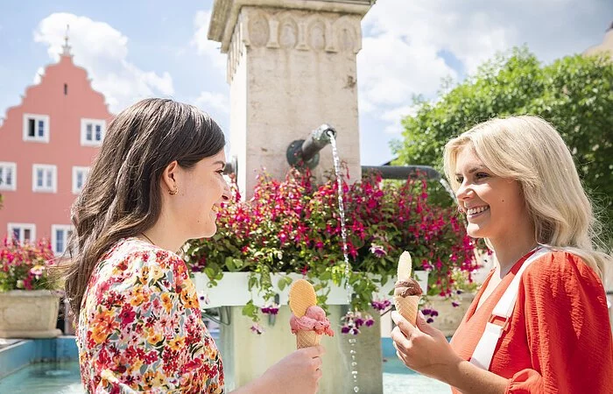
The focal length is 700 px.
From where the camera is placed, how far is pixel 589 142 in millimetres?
19812

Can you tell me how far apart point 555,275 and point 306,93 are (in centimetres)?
344

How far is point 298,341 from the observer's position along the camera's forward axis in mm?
1725

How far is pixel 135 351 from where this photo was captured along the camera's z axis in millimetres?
1336

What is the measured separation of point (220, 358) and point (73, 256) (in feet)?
1.62

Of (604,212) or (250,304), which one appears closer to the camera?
(604,212)

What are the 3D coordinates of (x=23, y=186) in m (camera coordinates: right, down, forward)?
(-11.91, -0.46, 29.45)

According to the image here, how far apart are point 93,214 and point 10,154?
99.6 ft

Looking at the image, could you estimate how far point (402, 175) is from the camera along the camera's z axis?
5.37m

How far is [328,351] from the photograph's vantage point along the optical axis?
433 cm

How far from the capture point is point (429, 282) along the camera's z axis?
4270mm

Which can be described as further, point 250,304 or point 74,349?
point 74,349

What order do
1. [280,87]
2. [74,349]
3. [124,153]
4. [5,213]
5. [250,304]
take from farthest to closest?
[5,213], [74,349], [280,87], [250,304], [124,153]

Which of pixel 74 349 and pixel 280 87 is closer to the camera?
pixel 280 87

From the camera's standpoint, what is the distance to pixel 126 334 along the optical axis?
134 centimetres

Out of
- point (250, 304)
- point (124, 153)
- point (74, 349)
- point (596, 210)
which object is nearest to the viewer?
point (124, 153)

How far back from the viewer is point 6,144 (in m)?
29.4

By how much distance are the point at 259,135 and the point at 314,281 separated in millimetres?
1335

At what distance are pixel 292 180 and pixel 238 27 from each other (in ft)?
4.52

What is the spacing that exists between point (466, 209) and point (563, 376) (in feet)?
2.03

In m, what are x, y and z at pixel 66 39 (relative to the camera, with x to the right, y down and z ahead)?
(-10.74, -7.05, 31.42)

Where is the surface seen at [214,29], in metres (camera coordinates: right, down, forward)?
(-0.73, -1.35, 5.62)

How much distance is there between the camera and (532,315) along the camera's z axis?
5.53 feet
